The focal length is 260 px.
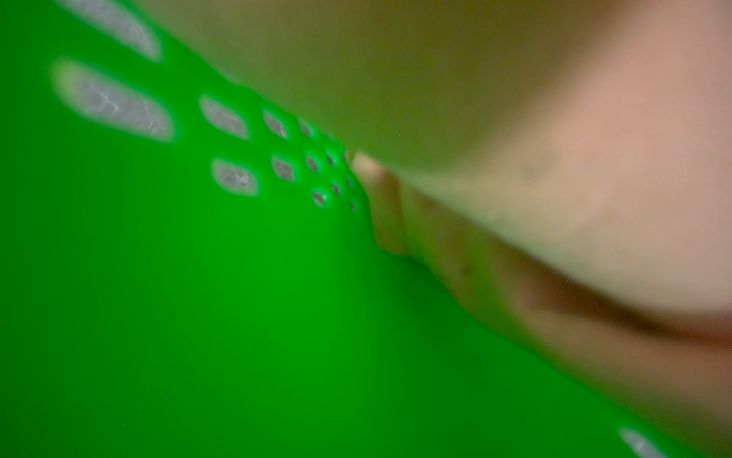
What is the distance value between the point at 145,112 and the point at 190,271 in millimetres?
22

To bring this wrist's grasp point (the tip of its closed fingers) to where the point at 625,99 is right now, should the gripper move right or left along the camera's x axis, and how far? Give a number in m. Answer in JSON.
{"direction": "right", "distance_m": 0.023}

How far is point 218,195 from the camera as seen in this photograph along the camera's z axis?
3.9cm

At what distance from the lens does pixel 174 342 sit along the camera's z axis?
29 millimetres

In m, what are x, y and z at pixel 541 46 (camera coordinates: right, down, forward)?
(0.016, -0.015, 0.022)

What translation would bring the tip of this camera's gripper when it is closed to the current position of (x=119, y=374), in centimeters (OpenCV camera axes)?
(-2.3, -3.6, -6.7)

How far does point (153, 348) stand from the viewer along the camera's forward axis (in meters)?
0.028

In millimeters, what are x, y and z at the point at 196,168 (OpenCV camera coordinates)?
(-23, -8, 38)

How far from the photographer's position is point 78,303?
2.7cm

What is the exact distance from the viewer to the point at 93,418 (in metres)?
0.026

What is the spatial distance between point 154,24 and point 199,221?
0.094 feet

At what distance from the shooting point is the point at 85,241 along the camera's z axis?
0.028 meters

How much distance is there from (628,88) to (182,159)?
48 mm

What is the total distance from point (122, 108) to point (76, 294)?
2.2 centimetres

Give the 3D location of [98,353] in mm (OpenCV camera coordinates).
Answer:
(-26, 12, 27)

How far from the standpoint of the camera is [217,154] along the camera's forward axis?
0.042 metres

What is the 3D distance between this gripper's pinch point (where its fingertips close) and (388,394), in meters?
0.057

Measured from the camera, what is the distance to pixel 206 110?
43 millimetres

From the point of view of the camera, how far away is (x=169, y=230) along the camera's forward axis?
3.2 centimetres

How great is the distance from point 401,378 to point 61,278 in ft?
0.160
